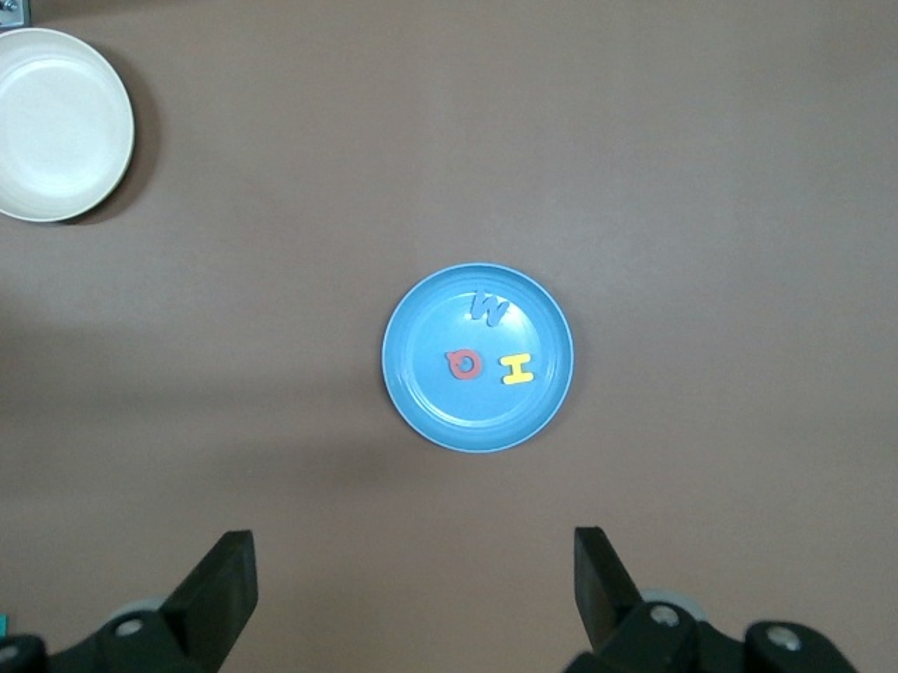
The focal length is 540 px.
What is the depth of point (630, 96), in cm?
56.7
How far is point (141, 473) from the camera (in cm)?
60.5
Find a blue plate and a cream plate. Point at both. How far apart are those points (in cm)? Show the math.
Blue plate: at (423, 328), depth ≈ 57.8 cm
Cream plate: at (56, 126), depth ≈ 58.3 cm
Gap across the image ≈ 45.5 cm
Depth gap = 58.3 - 57.8 = 0.5 cm
Distance = sqrt(gap across the image^2 + depth gap^2) = sqrt(45.5^2 + 0.5^2) = 45.5 cm
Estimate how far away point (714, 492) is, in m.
0.586
